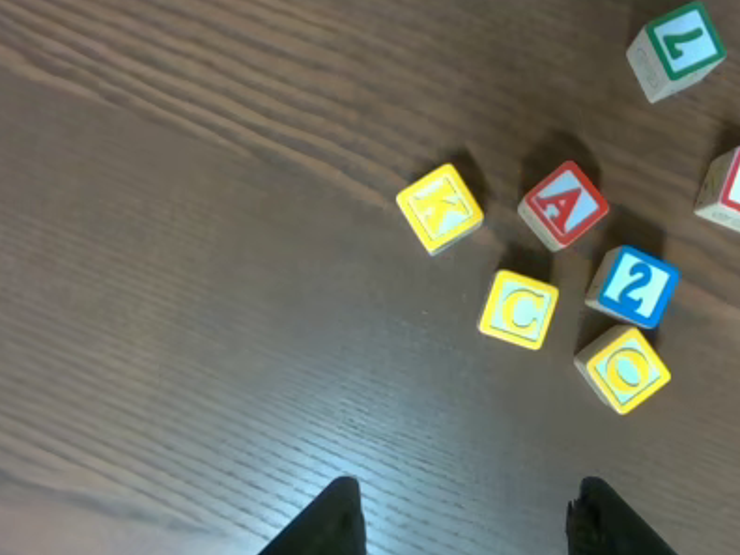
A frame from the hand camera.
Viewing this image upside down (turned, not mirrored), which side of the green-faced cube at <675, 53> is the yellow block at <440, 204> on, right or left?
Right.
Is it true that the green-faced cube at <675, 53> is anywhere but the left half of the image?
Yes.
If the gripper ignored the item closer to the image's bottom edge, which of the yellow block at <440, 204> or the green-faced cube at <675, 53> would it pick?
The green-faced cube.
